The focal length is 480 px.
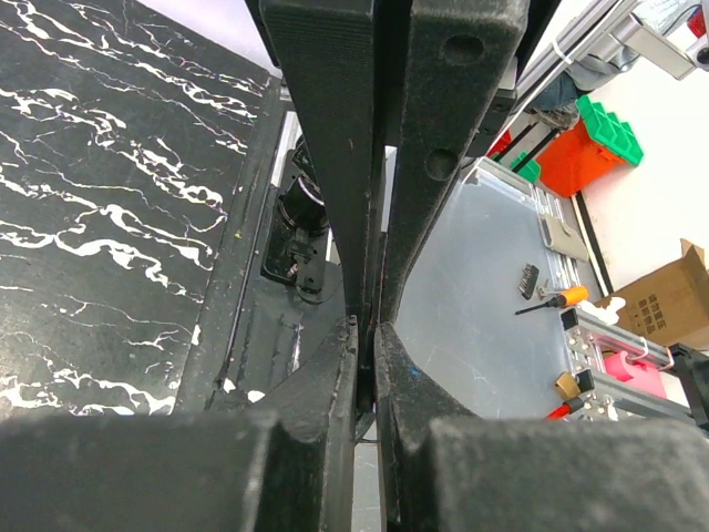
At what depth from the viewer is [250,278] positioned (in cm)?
50.4

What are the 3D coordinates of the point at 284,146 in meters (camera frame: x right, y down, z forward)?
(-0.091, -0.156, 0.634)

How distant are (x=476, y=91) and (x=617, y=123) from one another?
122.06 inches

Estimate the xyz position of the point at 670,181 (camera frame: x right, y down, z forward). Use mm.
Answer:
(1686, -452, 2468)

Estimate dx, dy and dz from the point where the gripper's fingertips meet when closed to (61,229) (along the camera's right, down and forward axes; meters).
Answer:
(-0.260, -0.051, 0.277)

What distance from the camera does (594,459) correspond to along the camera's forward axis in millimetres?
31

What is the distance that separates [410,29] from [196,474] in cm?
8.2

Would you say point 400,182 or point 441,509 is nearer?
point 441,509

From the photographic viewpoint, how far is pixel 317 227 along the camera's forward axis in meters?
0.56

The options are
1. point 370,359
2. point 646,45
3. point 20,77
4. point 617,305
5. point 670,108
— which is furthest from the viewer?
point 670,108

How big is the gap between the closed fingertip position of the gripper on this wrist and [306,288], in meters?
0.38

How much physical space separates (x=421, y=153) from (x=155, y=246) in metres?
0.41

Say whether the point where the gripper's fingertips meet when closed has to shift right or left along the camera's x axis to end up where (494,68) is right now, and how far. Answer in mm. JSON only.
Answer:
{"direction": "right", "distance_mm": 24}

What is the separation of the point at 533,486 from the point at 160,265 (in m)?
0.47

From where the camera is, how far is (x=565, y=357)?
2.348 feet

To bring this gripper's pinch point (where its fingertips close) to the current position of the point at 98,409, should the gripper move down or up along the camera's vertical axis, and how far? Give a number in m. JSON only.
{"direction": "down", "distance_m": 0.090}

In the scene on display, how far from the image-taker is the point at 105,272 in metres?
0.43

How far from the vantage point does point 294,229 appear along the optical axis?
555mm

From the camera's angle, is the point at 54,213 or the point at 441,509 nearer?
the point at 441,509

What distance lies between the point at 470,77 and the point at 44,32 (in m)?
0.60

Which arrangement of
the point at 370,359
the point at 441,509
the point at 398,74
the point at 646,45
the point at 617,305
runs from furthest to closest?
the point at 617,305, the point at 646,45, the point at 370,359, the point at 398,74, the point at 441,509

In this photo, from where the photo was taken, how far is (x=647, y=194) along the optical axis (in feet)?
8.38

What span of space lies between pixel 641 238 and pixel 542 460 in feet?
9.48

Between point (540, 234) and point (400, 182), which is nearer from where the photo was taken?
point (400, 182)

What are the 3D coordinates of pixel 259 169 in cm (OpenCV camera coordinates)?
(-11.5, -11.8, 59.0)

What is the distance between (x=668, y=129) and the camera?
2601mm

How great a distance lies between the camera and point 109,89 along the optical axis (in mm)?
534
